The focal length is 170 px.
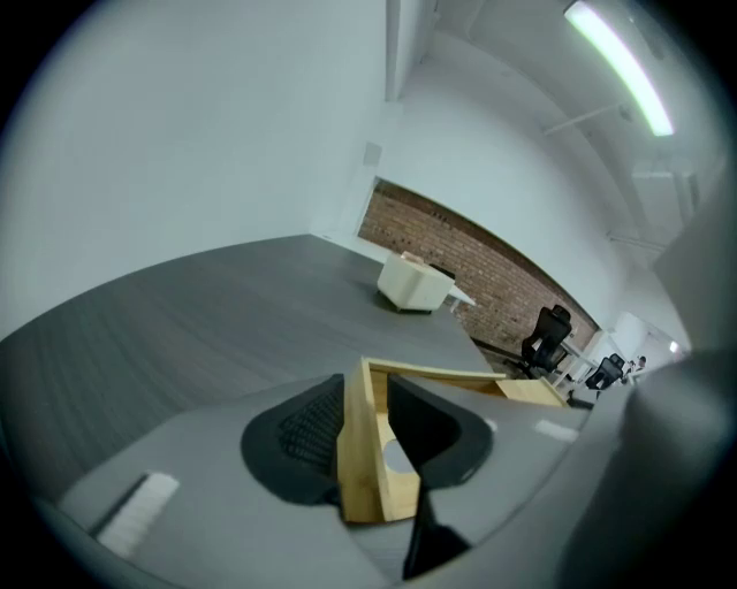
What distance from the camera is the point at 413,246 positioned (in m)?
1.79

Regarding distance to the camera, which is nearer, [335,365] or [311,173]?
[335,365]

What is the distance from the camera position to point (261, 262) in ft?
1.31

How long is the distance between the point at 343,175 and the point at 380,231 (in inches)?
30.95

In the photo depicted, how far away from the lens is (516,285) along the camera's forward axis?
5.828 ft

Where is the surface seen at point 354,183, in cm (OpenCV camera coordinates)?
(-8.6, -97.7, 140.6)

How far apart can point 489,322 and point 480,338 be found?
0.26 meters

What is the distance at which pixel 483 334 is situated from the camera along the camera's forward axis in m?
2.04

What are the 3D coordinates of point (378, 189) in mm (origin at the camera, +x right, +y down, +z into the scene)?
(148, -1053, 1616)

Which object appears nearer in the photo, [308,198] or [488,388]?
[488,388]

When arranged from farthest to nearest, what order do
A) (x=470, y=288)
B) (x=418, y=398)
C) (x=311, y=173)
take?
(x=470, y=288) > (x=311, y=173) > (x=418, y=398)

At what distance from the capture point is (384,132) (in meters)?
1.25

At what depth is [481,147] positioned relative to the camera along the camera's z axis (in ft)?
4.03

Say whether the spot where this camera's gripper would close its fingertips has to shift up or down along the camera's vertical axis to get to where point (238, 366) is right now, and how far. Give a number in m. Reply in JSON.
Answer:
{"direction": "down", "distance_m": 0.031}

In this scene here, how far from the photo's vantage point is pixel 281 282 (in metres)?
0.36

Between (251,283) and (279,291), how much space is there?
0.06 metres

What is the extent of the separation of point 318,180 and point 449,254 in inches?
61.41

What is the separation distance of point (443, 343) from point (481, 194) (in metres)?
1.80

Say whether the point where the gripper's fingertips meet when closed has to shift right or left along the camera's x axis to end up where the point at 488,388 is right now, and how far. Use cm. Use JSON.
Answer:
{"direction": "right", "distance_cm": 15.6}

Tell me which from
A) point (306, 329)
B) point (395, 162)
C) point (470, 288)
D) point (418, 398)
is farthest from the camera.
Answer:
point (470, 288)

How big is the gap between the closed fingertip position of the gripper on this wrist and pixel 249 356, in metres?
0.17

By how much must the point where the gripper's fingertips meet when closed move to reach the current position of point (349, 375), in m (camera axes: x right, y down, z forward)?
(-0.027, 0.061, 0.114)

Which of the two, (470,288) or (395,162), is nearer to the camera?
(395,162)

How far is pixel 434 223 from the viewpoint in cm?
168.6

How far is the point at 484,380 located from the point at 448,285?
349mm

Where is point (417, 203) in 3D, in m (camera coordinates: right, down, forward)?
(0.551, -0.921, 1.632)

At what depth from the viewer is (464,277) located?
1.84 metres
